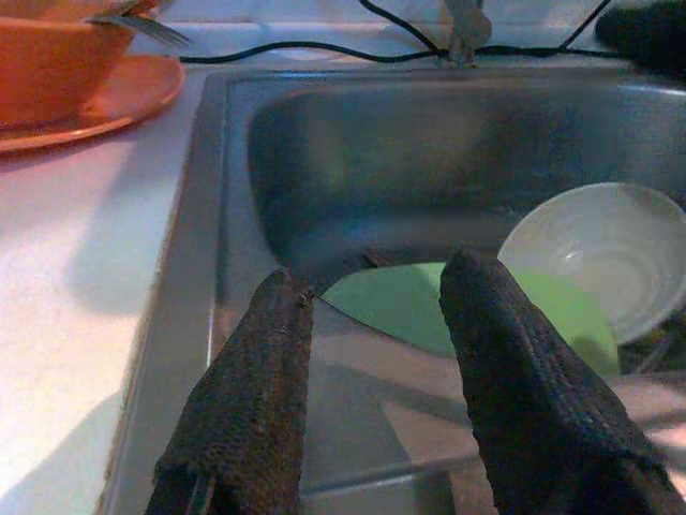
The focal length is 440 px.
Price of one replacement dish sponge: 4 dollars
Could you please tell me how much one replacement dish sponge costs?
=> One replacement dish sponge costs 4 dollars.
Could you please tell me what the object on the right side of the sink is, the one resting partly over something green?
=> It is a round white bowl.
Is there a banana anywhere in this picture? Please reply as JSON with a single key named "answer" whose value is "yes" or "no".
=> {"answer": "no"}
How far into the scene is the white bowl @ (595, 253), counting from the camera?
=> 0.404 m
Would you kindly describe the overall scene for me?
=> The view looks over a metal kitchen sink set into a pale countertop, with dark, textured gripper fingers reaching in from the bottom. A pale bowl and a flat green item are in the sink, while orange dishes sit on the counter to the left. A dark cable runs along the back behind the sink.
